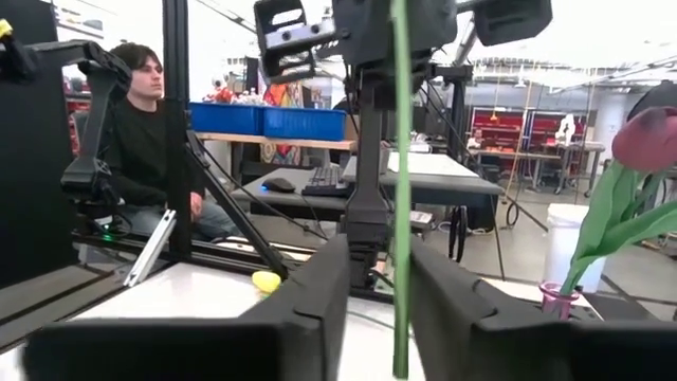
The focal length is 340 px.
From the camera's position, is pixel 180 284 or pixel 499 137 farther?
pixel 499 137

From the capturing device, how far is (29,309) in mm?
1921

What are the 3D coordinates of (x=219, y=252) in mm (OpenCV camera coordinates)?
(-253, 121, 698)

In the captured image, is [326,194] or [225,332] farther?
[326,194]

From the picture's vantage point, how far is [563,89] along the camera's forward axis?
4415 mm

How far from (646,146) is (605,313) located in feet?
8.774

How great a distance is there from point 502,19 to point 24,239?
9.399ft

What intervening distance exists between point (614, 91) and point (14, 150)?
232.12 inches

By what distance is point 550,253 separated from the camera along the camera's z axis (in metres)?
2.643

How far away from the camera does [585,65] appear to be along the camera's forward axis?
419.4 centimetres

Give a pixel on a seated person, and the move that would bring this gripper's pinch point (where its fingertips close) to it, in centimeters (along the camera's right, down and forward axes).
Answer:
(143,138), offset (-87.3, -25.6, 135.4)

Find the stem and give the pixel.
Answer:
(403, 181)

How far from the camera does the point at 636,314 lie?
2.248 metres

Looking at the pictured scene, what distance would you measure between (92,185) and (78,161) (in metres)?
0.069

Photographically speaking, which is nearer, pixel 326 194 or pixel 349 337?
pixel 349 337

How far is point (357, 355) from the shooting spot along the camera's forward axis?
45.7 cm

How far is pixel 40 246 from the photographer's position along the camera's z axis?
2212 mm

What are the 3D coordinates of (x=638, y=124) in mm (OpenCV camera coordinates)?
(195, -46, 223)

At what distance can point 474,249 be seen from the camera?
324.4 centimetres
